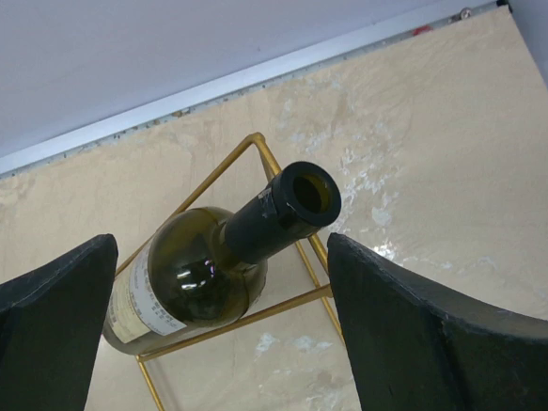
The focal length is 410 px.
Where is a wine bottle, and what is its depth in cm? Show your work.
Position in the image: (189, 286)
Endpoints: (175, 216), (257, 295)
Apparent span = √((257 − 175)² + (295 − 216)²) = 114 px
Real span ≈ 6.6 cm
Distance = focal length × real span ÷ apparent span = 410 × 6.6 ÷ 114 = 23.7 cm
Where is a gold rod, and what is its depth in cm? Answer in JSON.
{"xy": [277, 309], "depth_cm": 22.4}
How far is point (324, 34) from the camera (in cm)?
43.0
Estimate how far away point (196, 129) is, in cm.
44.3
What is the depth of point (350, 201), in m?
0.40
